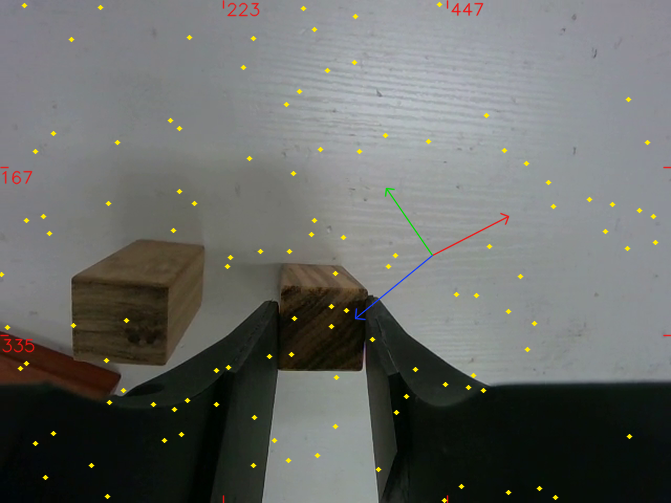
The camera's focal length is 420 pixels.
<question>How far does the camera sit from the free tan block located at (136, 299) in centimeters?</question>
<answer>13.2 cm</answer>
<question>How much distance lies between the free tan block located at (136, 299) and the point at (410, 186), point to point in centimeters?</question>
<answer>12.5 cm</answer>
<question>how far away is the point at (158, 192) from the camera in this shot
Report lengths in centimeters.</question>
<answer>18.1 cm</answer>
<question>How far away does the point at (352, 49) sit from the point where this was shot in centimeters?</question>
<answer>17.6 cm</answer>
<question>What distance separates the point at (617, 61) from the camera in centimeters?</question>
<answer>19.1 cm</answer>
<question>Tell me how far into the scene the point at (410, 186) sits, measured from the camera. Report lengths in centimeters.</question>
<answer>19.3 cm</answer>
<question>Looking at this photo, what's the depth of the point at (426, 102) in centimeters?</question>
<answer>18.5 cm</answer>
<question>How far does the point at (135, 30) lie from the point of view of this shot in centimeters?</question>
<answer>16.5 cm</answer>
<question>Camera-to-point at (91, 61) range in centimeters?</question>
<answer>16.6 cm</answer>
